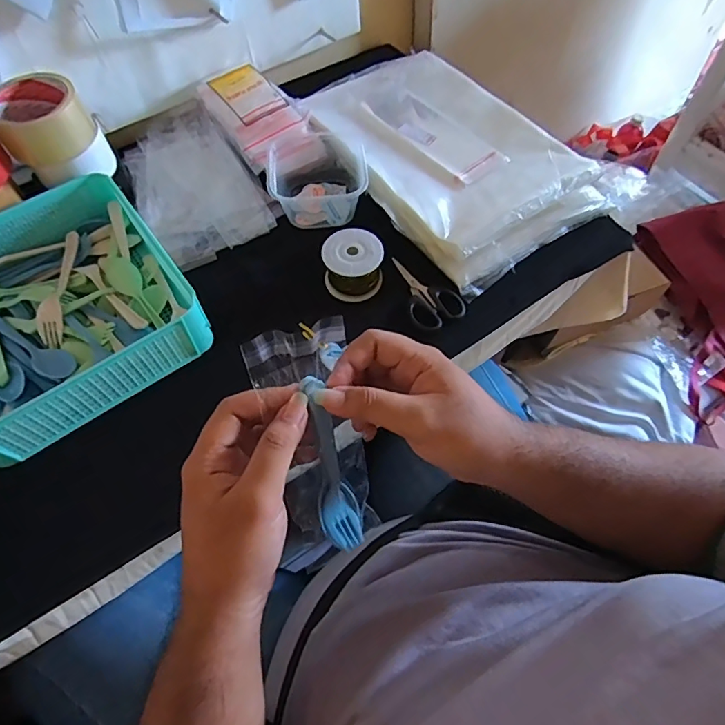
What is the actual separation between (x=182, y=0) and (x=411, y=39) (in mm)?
398

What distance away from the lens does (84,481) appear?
0.60m

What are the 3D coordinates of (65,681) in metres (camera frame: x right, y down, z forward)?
(-0.282, 0.304, 0.462)

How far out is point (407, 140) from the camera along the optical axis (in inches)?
25.52

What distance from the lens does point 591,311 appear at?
73.3 centimetres

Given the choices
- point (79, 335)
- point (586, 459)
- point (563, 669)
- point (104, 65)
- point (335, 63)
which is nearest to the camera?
point (563, 669)

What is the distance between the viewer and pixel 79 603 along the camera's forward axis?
1.540ft

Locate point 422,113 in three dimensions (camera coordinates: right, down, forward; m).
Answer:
(0.084, -0.345, 0.673)

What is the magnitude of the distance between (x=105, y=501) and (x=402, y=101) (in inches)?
26.33

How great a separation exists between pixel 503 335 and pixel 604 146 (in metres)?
1.05

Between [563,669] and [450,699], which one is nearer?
[563,669]

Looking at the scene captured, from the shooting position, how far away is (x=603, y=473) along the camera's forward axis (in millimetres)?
317

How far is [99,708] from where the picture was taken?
0.46 m

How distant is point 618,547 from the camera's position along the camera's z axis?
0.36 m

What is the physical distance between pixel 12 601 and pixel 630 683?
59.9 cm

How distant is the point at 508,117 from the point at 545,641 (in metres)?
0.64

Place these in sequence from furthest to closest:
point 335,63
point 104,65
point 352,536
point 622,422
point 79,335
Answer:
point 622,422, point 335,63, point 104,65, point 79,335, point 352,536

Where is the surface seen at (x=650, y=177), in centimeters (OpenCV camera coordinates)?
(72.9, -46.7, 122.9)

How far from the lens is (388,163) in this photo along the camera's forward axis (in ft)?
2.02

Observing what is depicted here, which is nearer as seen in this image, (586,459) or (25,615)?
(586,459)

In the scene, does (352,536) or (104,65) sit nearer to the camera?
(352,536)

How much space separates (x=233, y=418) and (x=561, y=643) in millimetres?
215

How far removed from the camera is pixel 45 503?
56.3 centimetres
